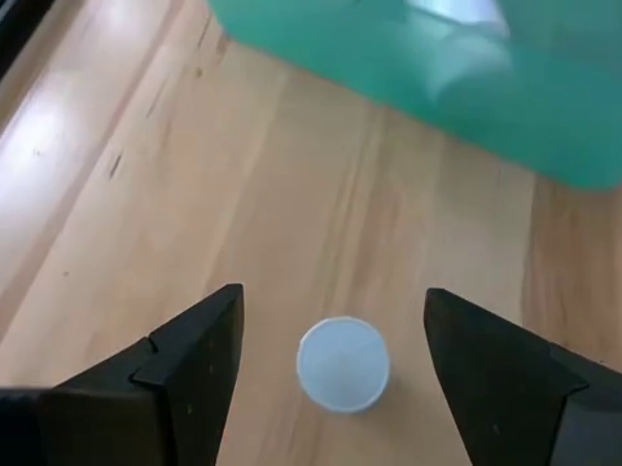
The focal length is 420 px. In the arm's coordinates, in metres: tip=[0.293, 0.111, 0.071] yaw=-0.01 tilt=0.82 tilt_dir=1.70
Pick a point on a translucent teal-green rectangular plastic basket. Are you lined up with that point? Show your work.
Translucent teal-green rectangular plastic basket: at (565, 82)
Spot straight below the gripper: (346, 329)
Gap right in the picture ≈ 0.084 m
Gap up in the picture ≈ 0.086 m
Picture right, in the arm's axes = (cos(yaw), sin(yaw)) = (cos(-0.01), sin(-0.01)) = (1.000, -0.010)
Picture up, in the arm's axes = (-sin(yaw), cos(yaw)) = (0.010, 1.000)
Move = gap right × picture right + gap up × picture up = 0.084 × (1.000, -0.010) + 0.086 × (0.010, 1.000) = (0.085, 0.085) m
Target = tip + move = (0.293, 0.111) + (0.085, 0.085) = (0.378, 0.196) m
Length of the move = √(0.085² + 0.085²) = 0.120 m
Lined up (within 0.02 m)? 0.120 ≥ 0.02, so no
